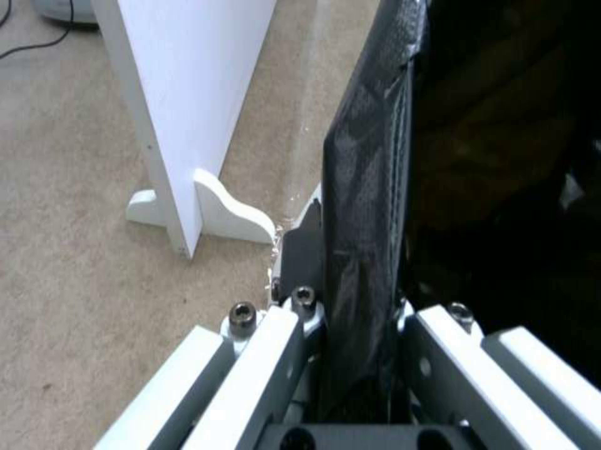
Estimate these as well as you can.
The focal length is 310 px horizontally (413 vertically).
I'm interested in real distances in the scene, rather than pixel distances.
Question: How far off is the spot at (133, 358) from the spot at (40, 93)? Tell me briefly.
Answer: Roughly 68.9 centimeters.

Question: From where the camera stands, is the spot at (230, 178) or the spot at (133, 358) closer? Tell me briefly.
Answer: The spot at (133, 358) is nearer.

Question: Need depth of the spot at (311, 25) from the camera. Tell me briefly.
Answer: The spot at (311, 25) sits about 103.6 centimeters away.

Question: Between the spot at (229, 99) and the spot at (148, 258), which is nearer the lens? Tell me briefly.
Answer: The spot at (148, 258), it seems.

